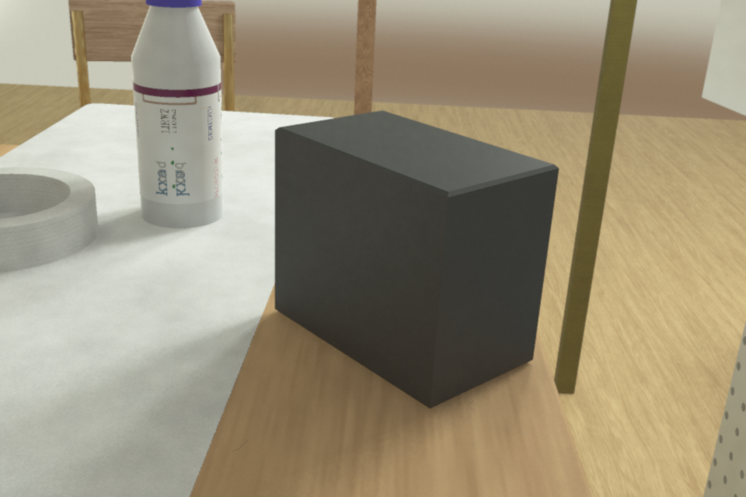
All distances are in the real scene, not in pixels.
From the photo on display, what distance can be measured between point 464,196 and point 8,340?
0.208 m

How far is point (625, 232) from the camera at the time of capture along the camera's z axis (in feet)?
10.447

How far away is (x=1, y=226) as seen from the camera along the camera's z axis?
16.58 inches

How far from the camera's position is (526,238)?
0.337m

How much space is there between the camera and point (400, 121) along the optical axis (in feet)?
1.271

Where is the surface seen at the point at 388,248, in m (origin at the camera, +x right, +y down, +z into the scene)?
(0.006, 0.000, 0.328)

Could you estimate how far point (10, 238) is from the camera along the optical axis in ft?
1.389

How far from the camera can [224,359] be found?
0.359m

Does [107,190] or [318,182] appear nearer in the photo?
[318,182]

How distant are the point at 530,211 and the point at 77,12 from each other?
208.6 cm

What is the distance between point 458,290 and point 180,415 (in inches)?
4.53

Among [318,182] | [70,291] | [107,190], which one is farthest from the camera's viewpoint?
[107,190]

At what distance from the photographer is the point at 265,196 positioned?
1.807ft

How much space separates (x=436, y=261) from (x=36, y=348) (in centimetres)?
17.8

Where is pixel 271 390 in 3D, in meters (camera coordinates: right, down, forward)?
(-0.041, 0.057, 0.340)

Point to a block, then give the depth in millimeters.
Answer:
(412, 248), 318 millimeters

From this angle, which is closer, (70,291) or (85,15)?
(70,291)

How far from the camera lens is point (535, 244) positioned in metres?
0.342
